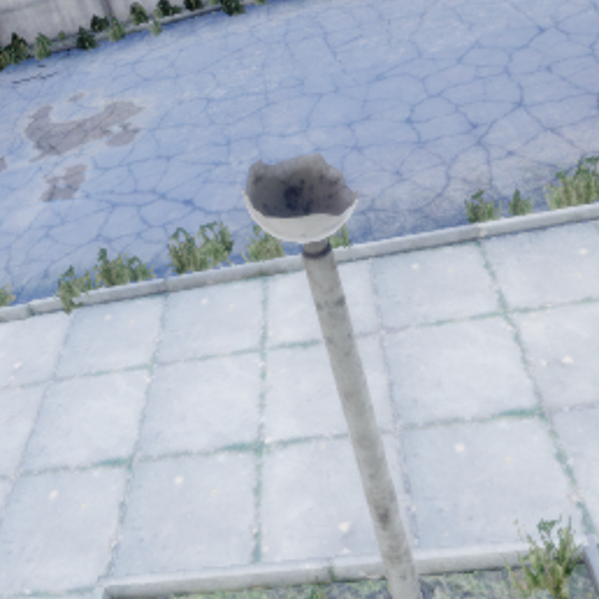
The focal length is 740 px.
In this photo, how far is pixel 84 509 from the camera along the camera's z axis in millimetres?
5666

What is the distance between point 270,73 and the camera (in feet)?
36.8

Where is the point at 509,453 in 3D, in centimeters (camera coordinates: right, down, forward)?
(134, 95, 535)

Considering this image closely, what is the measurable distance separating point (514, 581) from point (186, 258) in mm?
4255

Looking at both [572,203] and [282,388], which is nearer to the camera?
[282,388]

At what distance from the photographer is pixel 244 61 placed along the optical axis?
11.9 meters

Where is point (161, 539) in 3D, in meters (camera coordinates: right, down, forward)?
(-0.97, 1.58, 5.36)

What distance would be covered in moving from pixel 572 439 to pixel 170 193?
5.39 metres

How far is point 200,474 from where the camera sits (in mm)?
5702

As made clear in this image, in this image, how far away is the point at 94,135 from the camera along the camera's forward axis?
10880mm

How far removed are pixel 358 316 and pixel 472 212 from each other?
1.56m

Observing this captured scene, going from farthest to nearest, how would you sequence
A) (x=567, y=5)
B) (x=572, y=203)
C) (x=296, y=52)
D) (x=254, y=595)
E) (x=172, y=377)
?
(x=296, y=52) > (x=567, y=5) > (x=572, y=203) > (x=172, y=377) > (x=254, y=595)

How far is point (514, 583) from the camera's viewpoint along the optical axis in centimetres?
455

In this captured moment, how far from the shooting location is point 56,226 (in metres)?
8.97

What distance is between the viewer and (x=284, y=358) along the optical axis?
6425 millimetres

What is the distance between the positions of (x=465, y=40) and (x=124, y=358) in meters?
6.91

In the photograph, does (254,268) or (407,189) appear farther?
(407,189)

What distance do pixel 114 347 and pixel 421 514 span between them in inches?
126

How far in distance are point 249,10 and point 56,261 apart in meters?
7.92

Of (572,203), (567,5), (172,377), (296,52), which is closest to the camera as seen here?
(172,377)

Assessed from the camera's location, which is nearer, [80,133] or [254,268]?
[254,268]

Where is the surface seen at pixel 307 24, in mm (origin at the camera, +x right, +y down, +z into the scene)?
(137, -4867, 12567)

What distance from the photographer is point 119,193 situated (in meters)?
9.26
